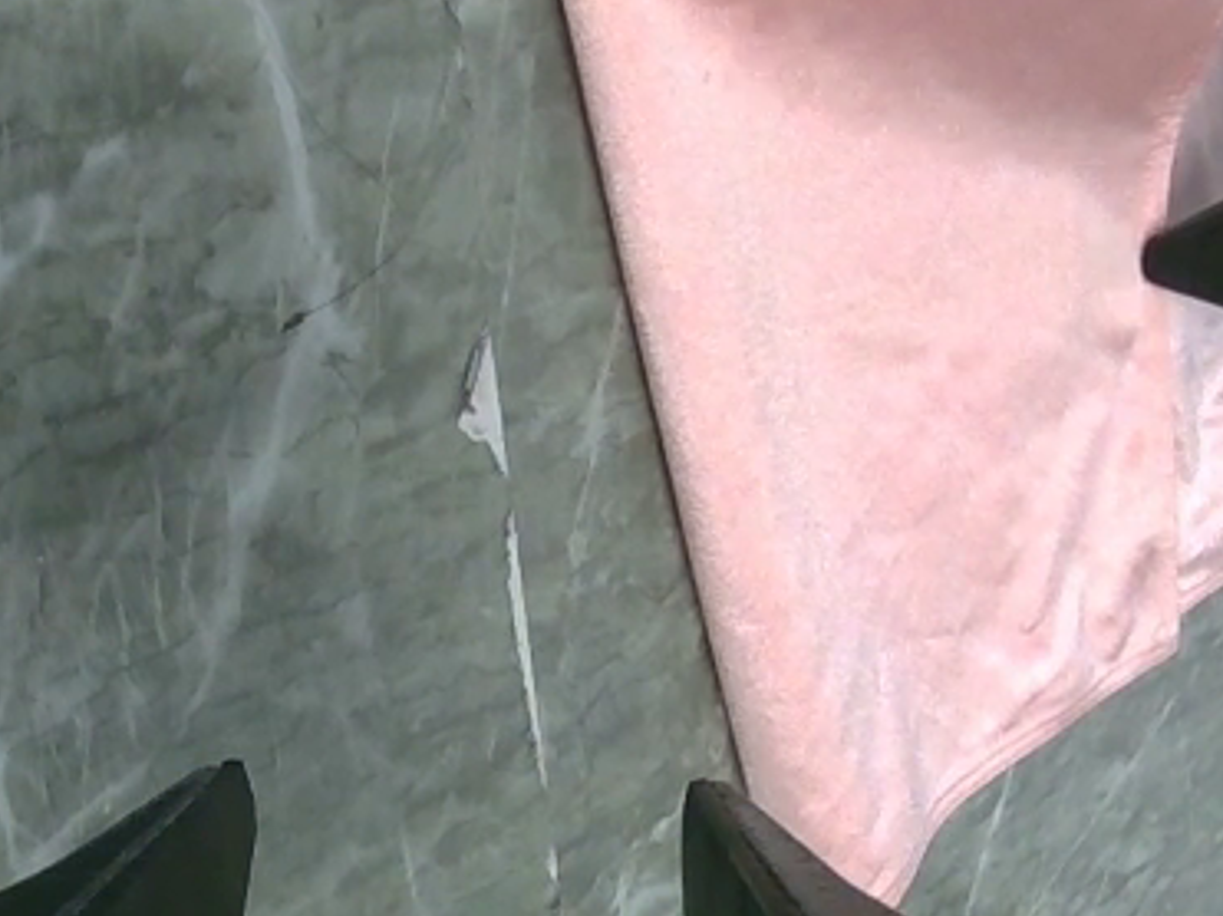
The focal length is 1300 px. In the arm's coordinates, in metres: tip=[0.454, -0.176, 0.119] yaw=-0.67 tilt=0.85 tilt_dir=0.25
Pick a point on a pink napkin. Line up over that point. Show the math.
Pink napkin: at (908, 87)
Where the gripper would land: (160, 632)
Gap right in the picture ~ 0.171 m
Gap up in the picture ~ 0.108 m
Picture right, in the arm's axes = (cos(yaw), sin(yaw)) = (cos(-0.67), sin(-0.67)) = (0.784, -0.621)
Picture up, in the arm's axes = (-sin(yaw), cos(yaw)) = (0.621, 0.784)
Move = gap right * picture right + gap up * picture up = 0.171 * (0.784, -0.621) + 0.108 * (0.621, 0.784) = (0.201, -0.022) m
Goal = tip + move = (0.454, -0.176) + (0.201, -0.022) = (0.655, -0.198) m
Distance to move = sqrt(0.201**2 + (-0.022)**2) = 0.202 m
Lined up to begin with (within 0.02 m)? 0.202 >= 0.02, so no
